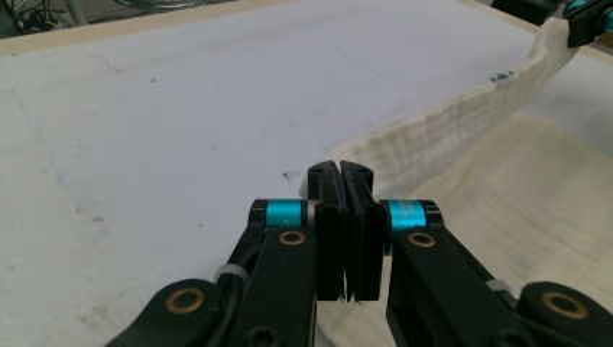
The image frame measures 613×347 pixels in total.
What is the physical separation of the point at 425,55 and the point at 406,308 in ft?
1.232

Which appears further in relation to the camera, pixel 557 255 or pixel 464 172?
pixel 464 172

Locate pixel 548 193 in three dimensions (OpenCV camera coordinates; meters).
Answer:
(0.186, 0.016, 0.237)

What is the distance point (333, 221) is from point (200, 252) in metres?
0.113

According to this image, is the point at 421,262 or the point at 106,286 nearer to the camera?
the point at 421,262

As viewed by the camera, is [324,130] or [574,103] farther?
[574,103]

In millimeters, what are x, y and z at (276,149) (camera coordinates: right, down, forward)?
(-21, -17, 233)

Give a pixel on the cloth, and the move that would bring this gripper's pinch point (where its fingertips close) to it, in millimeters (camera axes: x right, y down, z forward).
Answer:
[463, 123], offset (88, -37, 82)

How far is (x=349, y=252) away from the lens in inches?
3.35

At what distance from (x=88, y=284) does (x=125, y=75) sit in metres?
0.193

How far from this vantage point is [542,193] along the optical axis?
0.778ft

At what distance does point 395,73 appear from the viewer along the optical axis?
341 millimetres

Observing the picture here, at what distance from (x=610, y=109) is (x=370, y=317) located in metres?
0.389

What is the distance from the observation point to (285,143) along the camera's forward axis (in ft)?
0.783

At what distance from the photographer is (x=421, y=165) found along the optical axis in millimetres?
190

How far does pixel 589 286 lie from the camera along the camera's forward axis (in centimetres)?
18.6

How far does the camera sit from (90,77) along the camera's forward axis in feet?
0.870

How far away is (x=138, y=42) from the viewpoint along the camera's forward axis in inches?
12.36
